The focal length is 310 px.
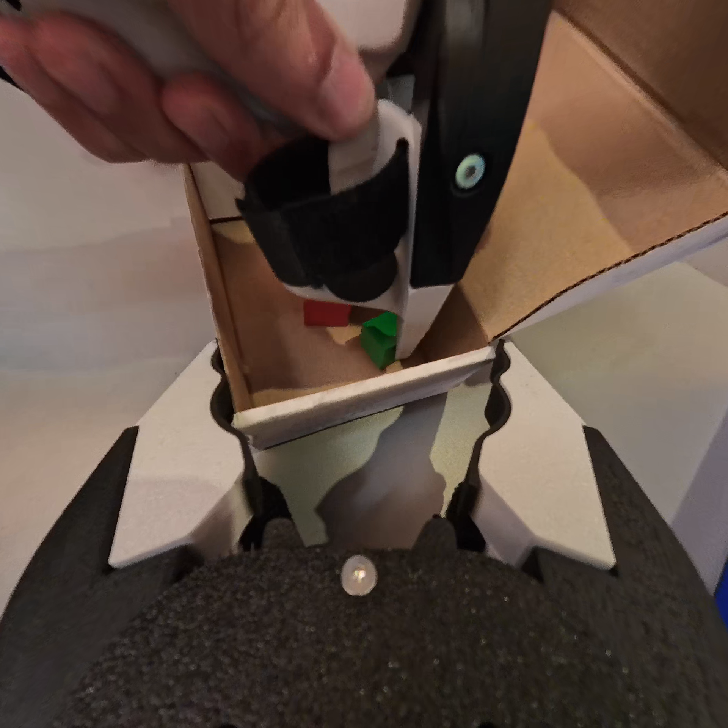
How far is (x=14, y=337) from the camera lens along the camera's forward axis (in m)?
0.153

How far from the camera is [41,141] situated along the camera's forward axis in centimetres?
20.5

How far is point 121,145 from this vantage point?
0.268 ft

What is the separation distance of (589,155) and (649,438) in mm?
157

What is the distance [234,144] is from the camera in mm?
79

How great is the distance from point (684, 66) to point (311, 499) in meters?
0.227

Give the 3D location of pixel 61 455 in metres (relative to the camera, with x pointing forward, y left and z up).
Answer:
(0.136, 0.134, -0.041)

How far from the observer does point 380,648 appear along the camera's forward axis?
4.2 cm

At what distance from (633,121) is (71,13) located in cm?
18.4

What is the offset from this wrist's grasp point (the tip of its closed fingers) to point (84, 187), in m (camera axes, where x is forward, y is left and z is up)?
(0.043, 0.177, 0.097)

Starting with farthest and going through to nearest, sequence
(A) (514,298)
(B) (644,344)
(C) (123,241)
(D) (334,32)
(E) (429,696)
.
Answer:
1. (B) (644,344)
2. (C) (123,241)
3. (A) (514,298)
4. (D) (334,32)
5. (E) (429,696)

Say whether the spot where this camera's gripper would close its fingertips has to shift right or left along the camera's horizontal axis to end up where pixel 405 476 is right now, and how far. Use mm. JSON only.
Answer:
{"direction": "right", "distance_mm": 21}

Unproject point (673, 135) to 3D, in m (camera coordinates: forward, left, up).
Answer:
(0.119, -0.121, 0.089)

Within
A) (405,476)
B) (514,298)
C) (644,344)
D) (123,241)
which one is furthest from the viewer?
(644,344)

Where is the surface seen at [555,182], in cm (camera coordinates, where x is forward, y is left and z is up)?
(13.1, -8.2, 7.8)

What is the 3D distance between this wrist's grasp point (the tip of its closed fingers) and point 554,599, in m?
0.121

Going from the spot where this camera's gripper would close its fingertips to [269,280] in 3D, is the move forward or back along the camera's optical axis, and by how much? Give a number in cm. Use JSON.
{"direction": "forward", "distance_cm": 2.9}

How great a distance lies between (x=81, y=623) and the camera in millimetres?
47

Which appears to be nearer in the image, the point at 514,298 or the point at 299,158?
the point at 299,158

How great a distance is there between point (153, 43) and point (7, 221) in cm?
19.6

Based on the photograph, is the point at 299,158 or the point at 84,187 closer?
the point at 299,158

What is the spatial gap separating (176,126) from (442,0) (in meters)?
0.066

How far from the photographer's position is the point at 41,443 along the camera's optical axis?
0.448ft

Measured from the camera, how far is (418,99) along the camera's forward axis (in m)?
0.065

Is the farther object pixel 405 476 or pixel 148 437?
pixel 405 476

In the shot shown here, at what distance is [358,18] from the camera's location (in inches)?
2.56
